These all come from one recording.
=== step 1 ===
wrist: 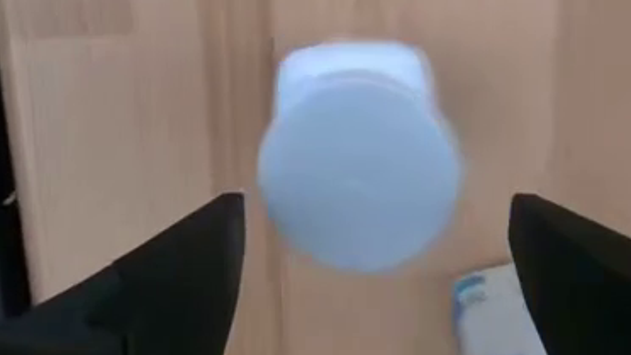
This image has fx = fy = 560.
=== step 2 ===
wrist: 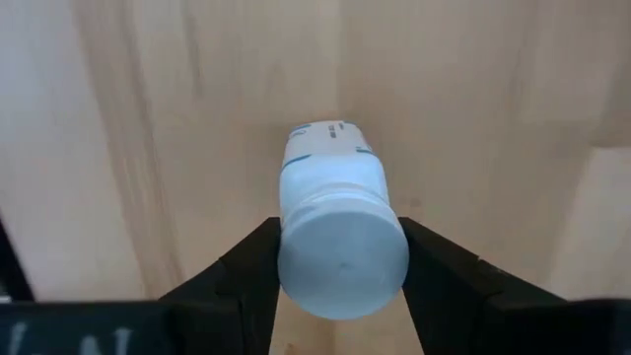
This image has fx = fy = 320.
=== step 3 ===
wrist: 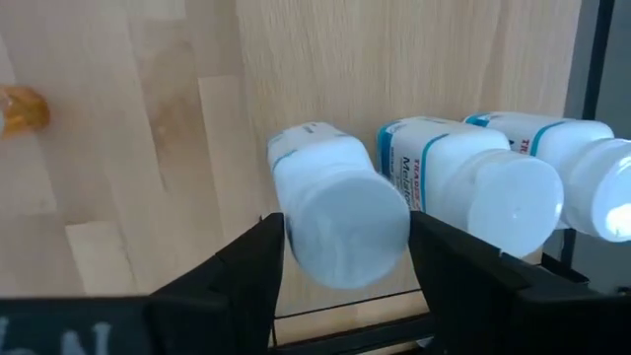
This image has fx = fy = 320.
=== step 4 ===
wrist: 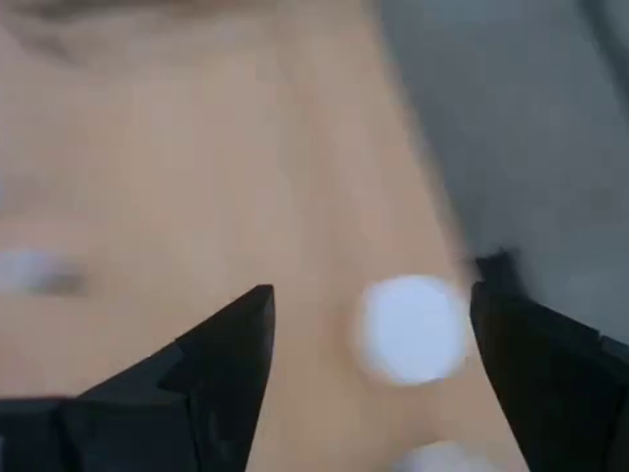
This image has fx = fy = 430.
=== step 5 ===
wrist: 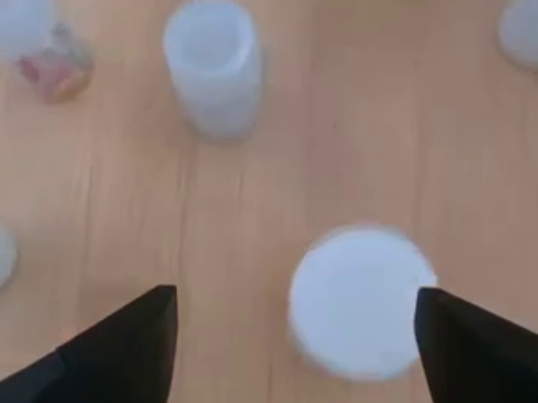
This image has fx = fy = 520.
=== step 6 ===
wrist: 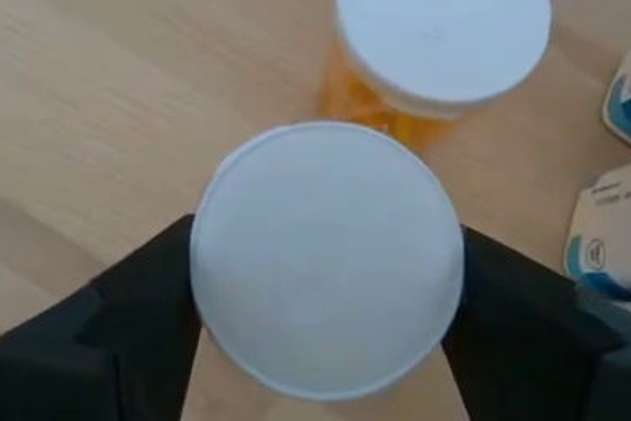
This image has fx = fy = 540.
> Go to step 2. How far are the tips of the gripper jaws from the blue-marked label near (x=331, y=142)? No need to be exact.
Approximately 4cm
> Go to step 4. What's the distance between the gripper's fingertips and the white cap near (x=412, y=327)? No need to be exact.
Approximately 7cm
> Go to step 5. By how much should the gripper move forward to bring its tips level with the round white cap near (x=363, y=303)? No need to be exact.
Approximately 4cm
